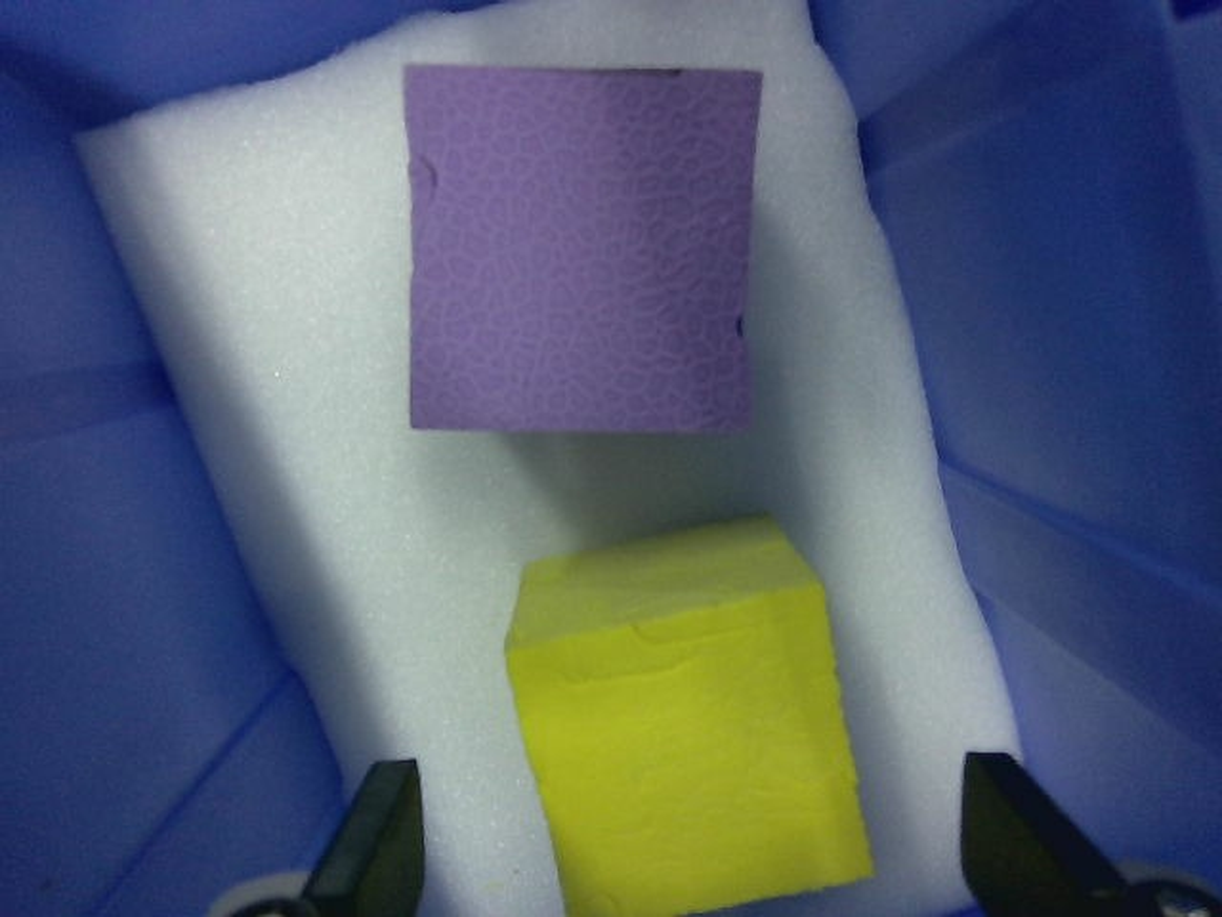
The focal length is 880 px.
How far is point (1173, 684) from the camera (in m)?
0.145
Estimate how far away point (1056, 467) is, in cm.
16.2
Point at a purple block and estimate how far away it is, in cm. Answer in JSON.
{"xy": [583, 251], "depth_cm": 14.8}
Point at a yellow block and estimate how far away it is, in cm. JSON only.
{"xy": [686, 734], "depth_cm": 16.5}
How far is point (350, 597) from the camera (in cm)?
21.9
